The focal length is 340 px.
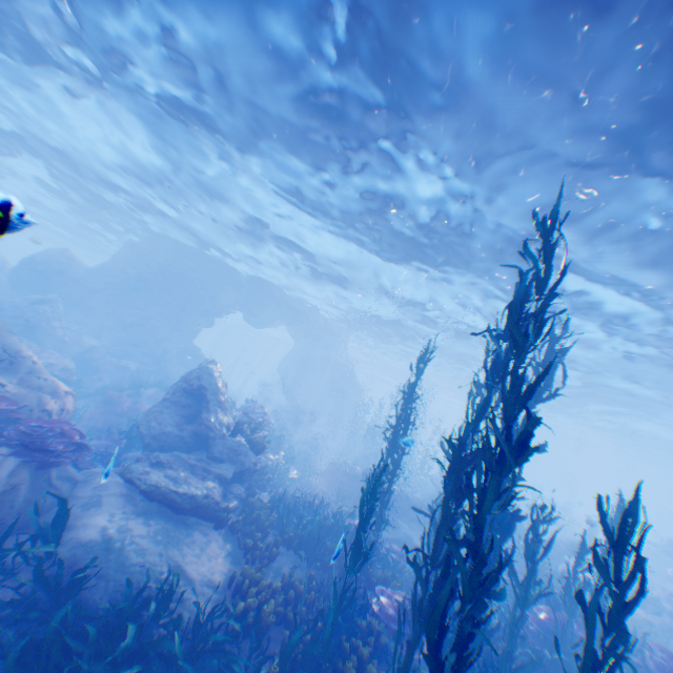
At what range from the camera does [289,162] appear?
42.3 ft

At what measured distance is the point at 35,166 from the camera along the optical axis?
22.8 metres

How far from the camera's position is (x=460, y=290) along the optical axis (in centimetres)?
1828

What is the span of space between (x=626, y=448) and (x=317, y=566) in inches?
2258

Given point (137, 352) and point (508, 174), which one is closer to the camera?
point (508, 174)

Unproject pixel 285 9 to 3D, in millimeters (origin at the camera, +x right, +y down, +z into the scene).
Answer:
(-1166, -7463, 7691)

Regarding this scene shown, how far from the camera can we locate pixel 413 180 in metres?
11.5

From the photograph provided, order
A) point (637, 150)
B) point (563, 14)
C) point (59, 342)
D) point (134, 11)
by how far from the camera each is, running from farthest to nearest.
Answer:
point (59, 342) → point (134, 11) → point (637, 150) → point (563, 14)

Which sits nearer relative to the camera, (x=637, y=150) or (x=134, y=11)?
(x=637, y=150)

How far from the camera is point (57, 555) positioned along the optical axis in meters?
6.07

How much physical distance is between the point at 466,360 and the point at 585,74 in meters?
27.1

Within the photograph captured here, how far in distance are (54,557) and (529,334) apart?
9114 millimetres

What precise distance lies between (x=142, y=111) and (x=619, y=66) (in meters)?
15.0

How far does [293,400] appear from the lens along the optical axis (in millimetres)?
35438

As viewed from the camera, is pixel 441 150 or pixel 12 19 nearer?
pixel 441 150

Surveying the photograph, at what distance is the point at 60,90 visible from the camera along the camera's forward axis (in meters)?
13.6

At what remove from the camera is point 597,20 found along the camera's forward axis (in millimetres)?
6023

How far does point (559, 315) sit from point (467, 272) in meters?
5.50

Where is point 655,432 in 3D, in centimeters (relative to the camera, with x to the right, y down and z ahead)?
(3133, 944, 3303)

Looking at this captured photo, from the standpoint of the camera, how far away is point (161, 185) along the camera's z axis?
61.6 feet

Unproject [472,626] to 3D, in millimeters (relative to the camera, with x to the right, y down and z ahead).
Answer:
(1665, 3541, 4113)

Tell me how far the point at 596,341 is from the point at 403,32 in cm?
1819

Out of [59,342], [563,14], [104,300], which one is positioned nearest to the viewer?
[563,14]
